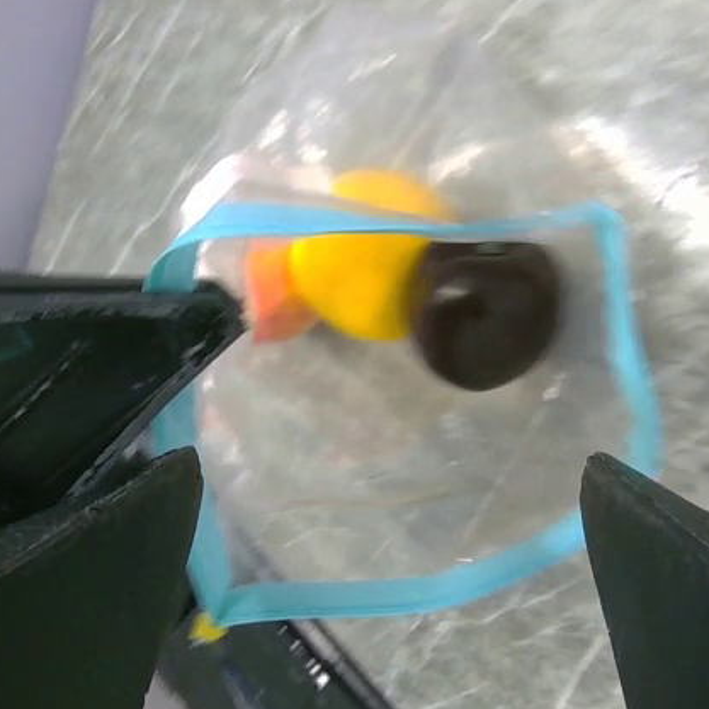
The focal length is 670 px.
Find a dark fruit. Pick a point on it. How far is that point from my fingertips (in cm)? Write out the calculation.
Where the fingertips would meet: pixel (385, 467), depth ≈ 14.9 cm
Dark fruit: pixel (485, 298), depth ≈ 24.0 cm
Forward = object depth − fingertip depth = 24.0 − 14.9 = 9.1 cm
Right of the fingertips ≈ 3.3 cm
Down from the fingertips ≈ -4.9 cm
Straight-line distance = √(forward² + right² + down²) = √(9.1² + 3.3² + (-4.9)²) = 10.8 cm
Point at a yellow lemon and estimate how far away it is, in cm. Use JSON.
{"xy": [352, 277], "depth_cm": 28.3}
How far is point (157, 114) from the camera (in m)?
0.493
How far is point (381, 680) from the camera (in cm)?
37.2
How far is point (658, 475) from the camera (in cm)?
28.1
